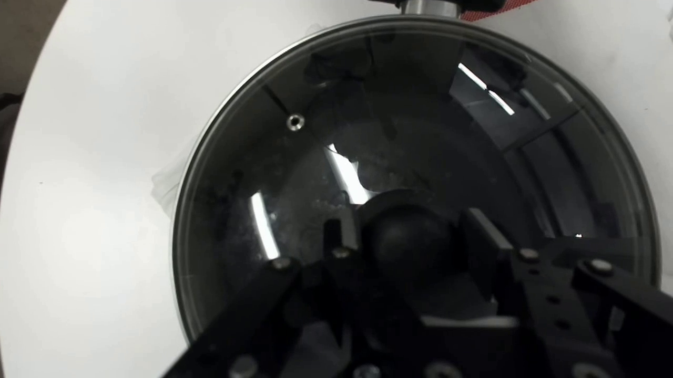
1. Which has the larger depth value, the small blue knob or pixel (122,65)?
I can't answer that: there isn't a small blue knob in the photo.
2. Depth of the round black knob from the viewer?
Approximately 6 inches.
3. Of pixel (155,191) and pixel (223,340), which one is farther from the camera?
That's pixel (155,191).
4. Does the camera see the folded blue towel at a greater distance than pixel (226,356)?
I can't spot any folded blue towel.
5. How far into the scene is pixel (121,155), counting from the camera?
Maybe 14 inches.
